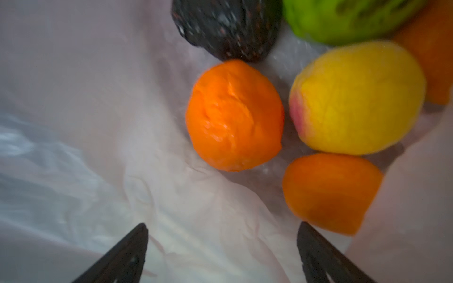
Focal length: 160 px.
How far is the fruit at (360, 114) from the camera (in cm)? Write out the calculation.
Real size: about 5.8 cm
Endpoints: (347, 46), (368, 153)
Size in the image = sqrt((368 - 347)^2 + (153 - 46)^2) = 109 px
Depth = focal length * real size / size in the image = 160 * 5.8 / 109 = 8.5 cm
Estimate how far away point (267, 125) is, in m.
0.102
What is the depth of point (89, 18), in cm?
18.3
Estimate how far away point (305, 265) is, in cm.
8.6
